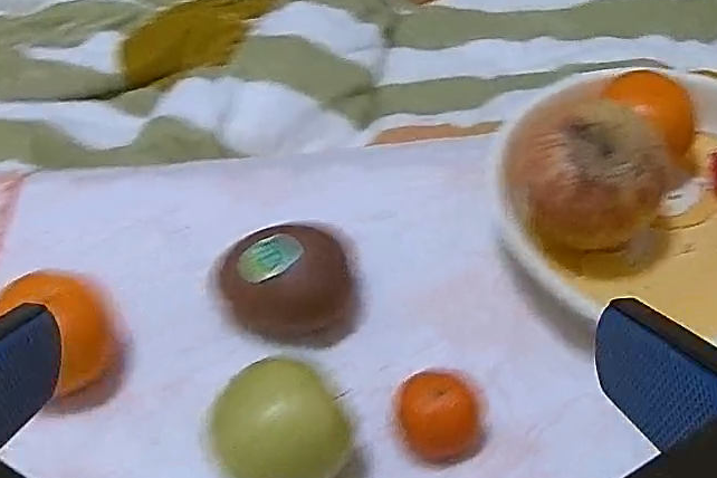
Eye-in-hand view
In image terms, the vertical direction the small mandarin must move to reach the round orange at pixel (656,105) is up.
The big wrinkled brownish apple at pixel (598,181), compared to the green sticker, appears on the right side in the image.
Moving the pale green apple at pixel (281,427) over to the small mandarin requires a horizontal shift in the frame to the right.
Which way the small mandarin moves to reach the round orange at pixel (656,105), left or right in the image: right.
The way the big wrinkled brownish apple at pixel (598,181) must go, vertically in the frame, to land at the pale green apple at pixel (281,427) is down.
